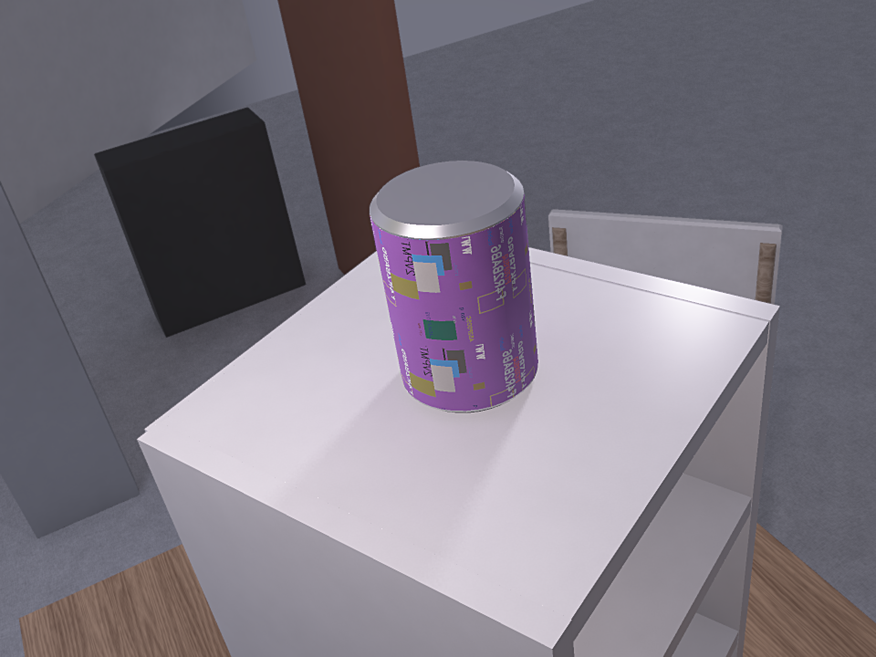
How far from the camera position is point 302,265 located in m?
3.396

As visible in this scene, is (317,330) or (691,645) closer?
(317,330)

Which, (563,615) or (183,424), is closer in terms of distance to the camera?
(563,615)

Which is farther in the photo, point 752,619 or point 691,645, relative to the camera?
point 752,619

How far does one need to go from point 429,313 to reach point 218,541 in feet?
0.593

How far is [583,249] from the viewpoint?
1733 millimetres

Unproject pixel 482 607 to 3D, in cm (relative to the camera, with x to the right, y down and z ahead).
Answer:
(1.8, 11.2, 36.1)

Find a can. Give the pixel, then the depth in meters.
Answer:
[458, 283], 0.411 meters

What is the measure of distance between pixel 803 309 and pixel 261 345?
2548 mm

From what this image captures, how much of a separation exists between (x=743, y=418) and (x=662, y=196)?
305.8 centimetres

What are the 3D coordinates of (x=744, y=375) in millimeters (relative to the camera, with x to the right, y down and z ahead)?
(162, 25, 476)

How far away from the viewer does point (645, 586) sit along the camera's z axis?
1.721ft

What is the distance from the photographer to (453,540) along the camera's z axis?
1.288 ft

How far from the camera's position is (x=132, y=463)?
8.490 feet

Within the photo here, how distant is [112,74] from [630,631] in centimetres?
454.1

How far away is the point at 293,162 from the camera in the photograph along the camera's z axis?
4191mm

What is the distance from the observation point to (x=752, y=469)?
55.6cm

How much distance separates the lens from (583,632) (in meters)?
0.505
